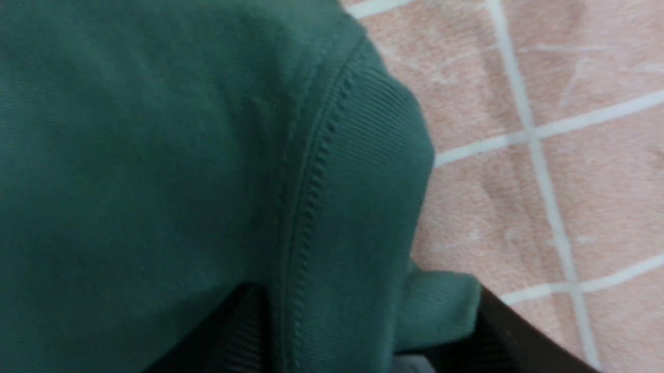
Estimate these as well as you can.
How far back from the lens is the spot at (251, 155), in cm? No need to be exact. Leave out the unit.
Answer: 11
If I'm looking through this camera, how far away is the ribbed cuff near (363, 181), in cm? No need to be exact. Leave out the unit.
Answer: 9
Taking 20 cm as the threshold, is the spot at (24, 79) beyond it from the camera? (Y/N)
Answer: N
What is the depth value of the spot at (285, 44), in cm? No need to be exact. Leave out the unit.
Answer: 10
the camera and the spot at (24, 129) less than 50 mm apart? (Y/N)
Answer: N
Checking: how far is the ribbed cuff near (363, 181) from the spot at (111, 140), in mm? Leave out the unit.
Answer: 59
